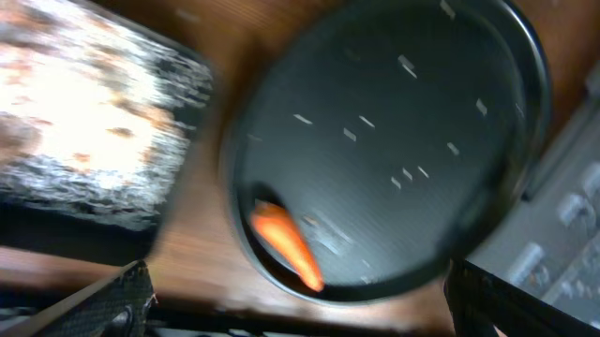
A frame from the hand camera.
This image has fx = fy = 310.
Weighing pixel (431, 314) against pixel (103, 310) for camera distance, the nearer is pixel (103, 310).
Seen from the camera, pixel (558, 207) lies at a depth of 349 mm.
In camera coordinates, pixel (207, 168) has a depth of 280 mm.
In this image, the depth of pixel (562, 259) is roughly 334 mm.
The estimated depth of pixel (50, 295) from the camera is 288 mm.
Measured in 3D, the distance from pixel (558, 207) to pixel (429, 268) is 164 mm.
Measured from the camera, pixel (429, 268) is 407 mm away.
